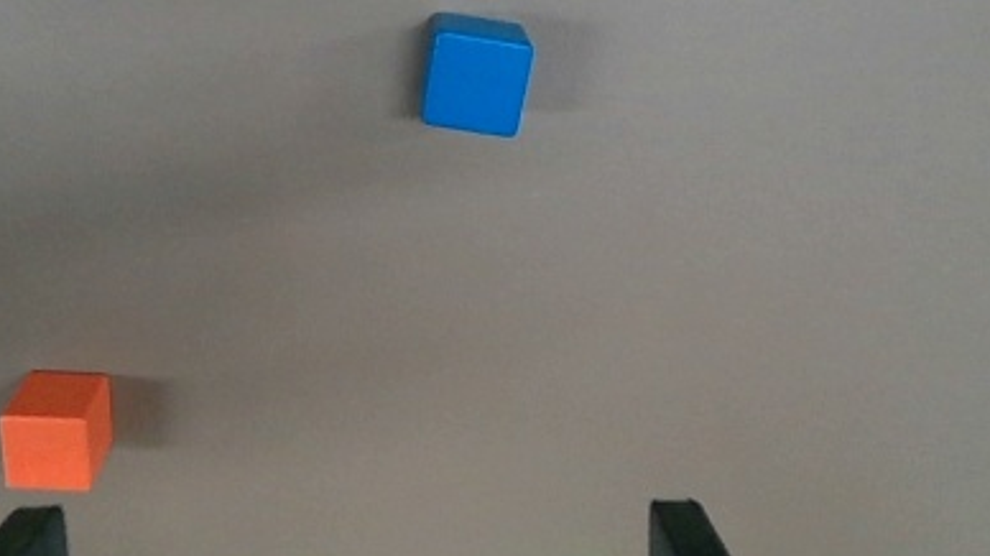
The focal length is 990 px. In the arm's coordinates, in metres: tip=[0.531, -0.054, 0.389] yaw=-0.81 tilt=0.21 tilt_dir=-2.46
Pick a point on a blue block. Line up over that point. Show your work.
Blue block: at (478, 80)
Spot straight below the gripper: (409, 34)
Gap right in the image ≈ 0.035 m
Gap up in the image ≈ -0.014 m
Image right, in the arm's axes = (cos(yaw), sin(yaw)) = (cos(-0.81), sin(-0.81)) = (0.689, -0.724)
Image up, in the arm's axes = (-sin(yaw), cos(yaw)) = (0.724, 0.689)
Move = gap right × image right + gap up × image up = 0.035 × (0.689, -0.724) + (-0.014) × (0.724, 0.689) = (0.014, -0.035) m
New position = tip + move = (0.531, -0.054) + (0.014, -0.035) = (0.545, -0.089) m
Distance to move = √(0.014² + (-0.035)²) = 0.038 m
Lined up already (within 0.02 m)? 0.038 ≥ 0.02, so no
